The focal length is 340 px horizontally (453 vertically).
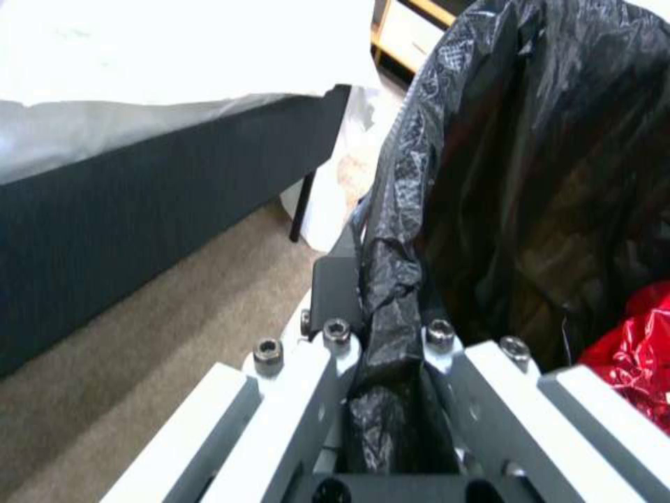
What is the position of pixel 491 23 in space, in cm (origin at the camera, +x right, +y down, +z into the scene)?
(6.5, -7.0, 14.0)

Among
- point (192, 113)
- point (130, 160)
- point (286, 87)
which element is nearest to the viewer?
point (130, 160)

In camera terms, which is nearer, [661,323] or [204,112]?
[661,323]

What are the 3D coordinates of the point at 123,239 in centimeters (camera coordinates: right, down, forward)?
(-25.5, -0.8, 40.7)

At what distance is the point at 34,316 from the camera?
0.351m

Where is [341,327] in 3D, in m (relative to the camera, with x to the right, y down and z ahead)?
(0.002, 0.016, 0.096)

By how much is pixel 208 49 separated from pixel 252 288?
486 millimetres

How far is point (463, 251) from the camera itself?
8.11 inches

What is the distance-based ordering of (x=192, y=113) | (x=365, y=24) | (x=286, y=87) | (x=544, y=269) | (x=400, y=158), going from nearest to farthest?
(x=400, y=158), (x=544, y=269), (x=192, y=113), (x=286, y=87), (x=365, y=24)

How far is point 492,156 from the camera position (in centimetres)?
17.9

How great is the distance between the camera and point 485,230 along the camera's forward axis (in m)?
0.200

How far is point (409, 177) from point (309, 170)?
2.155 ft

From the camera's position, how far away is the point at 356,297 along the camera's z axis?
0.109 metres

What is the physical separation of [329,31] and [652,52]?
18.17 inches

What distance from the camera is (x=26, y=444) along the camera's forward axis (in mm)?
468

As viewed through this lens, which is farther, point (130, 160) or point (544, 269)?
point (130, 160)

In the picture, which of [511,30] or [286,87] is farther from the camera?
[286,87]

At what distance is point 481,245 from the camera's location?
0.207m

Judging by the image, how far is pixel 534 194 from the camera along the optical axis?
19.3cm

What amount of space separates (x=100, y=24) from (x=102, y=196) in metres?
0.157

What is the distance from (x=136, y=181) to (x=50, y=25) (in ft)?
0.576

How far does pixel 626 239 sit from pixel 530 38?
0.386ft

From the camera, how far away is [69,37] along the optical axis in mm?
235
